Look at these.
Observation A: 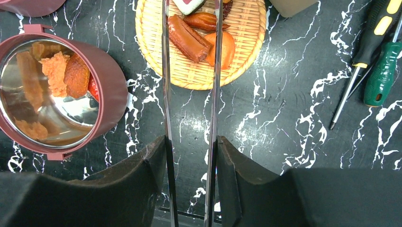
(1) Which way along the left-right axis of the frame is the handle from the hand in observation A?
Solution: right
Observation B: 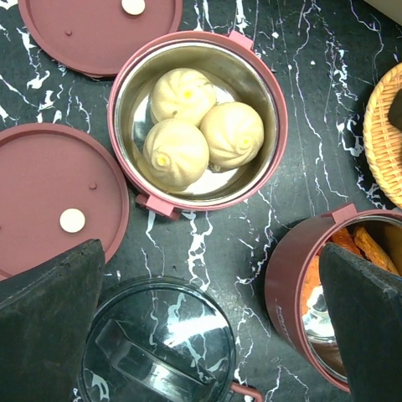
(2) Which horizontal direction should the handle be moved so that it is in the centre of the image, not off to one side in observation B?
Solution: left
